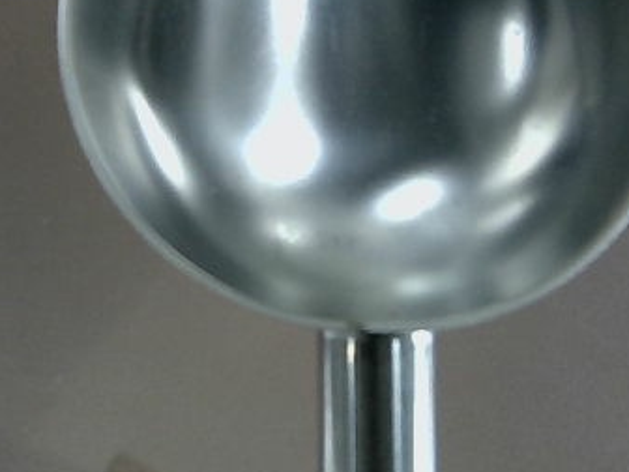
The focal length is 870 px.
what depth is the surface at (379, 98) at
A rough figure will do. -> 14 cm
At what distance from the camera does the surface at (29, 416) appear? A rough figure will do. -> 32 cm
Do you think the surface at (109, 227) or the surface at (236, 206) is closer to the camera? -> The surface at (236, 206)
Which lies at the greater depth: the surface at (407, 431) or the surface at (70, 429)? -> The surface at (70, 429)
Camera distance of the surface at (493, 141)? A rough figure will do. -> 14 cm
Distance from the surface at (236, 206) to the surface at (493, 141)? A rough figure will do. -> 4 cm
